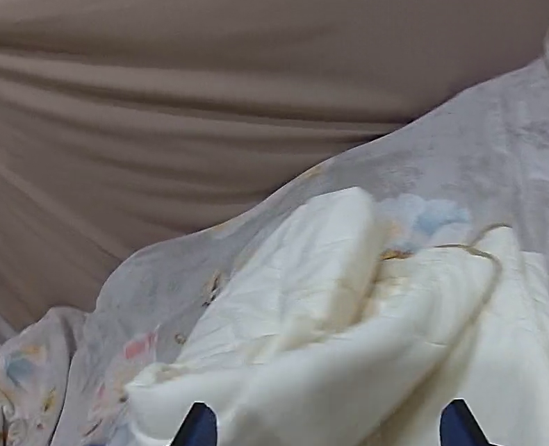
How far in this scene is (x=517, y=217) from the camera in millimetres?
353

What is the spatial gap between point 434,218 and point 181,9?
0.462 m

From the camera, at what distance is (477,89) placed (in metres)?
0.565

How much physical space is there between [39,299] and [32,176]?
357 millimetres

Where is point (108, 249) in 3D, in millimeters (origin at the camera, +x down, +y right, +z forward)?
(45, -368, 888)

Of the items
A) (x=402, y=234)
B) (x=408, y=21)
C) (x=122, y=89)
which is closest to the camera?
(x=402, y=234)

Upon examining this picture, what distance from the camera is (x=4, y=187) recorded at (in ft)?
2.610

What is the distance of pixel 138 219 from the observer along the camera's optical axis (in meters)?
0.836

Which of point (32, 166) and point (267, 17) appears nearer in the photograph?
point (267, 17)

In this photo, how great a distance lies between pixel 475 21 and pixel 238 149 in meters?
0.431

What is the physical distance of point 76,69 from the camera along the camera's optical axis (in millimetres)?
634

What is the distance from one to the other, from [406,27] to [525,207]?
34.4 cm

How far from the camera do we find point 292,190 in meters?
0.708

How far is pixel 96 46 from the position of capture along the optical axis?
0.607 meters

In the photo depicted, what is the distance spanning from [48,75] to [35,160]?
19.0 centimetres

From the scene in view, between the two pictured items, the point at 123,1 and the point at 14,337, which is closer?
the point at 123,1

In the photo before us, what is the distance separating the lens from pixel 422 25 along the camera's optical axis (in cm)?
55.2

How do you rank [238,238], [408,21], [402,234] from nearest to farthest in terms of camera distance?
[402,234] → [408,21] → [238,238]

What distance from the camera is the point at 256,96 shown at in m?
0.647

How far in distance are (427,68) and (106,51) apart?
1.636 feet

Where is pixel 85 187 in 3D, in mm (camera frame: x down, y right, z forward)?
(-82, -375, 790)

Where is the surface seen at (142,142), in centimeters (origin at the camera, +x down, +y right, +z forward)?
(-14.5, -23.0, 71.3)

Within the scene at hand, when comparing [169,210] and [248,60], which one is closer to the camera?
[248,60]
